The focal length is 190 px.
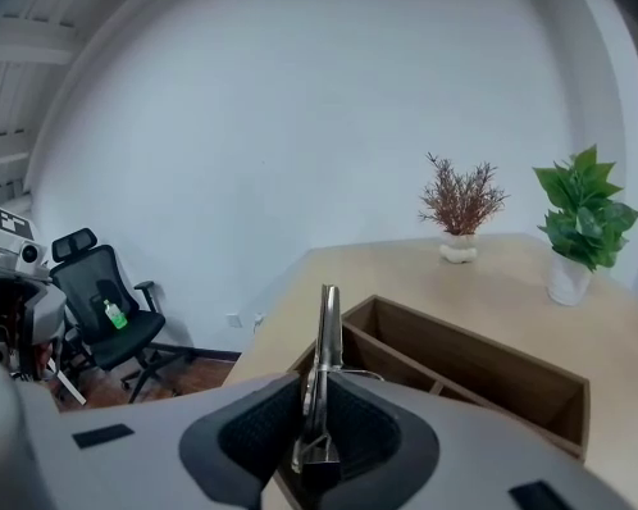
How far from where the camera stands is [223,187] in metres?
0.797

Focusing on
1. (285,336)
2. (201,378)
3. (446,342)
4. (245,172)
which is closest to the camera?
(446,342)

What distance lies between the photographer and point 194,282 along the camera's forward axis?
3.281 feet

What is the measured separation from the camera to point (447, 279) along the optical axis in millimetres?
407

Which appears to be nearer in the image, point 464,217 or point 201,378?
point 464,217

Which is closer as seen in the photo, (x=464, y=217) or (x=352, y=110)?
(x=464, y=217)

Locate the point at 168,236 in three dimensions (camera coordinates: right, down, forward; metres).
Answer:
(-0.843, -0.124, 0.927)

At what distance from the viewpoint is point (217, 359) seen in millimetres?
1215

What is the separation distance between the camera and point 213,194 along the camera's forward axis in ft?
2.668

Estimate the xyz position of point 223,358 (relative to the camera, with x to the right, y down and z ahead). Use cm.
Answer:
(-69.8, 73.9, 119.5)

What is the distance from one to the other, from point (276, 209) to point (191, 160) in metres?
0.486

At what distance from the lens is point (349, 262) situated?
0.613 meters

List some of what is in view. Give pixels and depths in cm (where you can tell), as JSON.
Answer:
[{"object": "twiggy pot", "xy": [460, 210], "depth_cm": 43.2}, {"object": "thin metal utensil", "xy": [323, 331]}, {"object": "leafy pot", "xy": [582, 224]}]

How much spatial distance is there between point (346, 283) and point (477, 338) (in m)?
0.364

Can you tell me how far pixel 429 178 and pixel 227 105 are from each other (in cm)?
86.6

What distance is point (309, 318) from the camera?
14.18 inches

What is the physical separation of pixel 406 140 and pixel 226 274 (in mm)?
1009

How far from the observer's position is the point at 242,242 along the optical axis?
872mm
